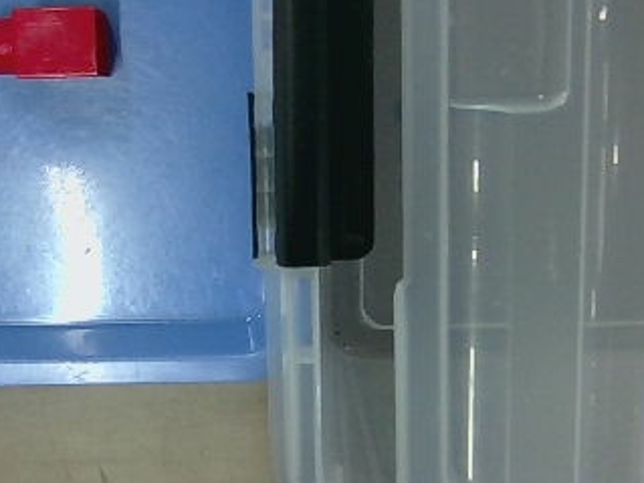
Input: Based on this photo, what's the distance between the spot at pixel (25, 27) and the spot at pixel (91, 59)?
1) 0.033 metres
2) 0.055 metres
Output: 1
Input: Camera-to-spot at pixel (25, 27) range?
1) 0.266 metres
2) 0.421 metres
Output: 2
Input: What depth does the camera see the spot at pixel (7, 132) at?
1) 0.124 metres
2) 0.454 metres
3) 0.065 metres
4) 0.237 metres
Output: 2
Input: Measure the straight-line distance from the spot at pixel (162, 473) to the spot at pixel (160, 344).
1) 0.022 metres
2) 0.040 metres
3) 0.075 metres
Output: 3
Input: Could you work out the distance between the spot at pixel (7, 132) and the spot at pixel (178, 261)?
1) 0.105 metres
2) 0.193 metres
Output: 1
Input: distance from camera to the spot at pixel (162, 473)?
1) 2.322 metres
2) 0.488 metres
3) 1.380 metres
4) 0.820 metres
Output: 2
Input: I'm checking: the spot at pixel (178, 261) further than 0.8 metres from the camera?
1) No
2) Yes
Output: 1
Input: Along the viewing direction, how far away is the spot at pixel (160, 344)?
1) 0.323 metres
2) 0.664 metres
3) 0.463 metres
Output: 3
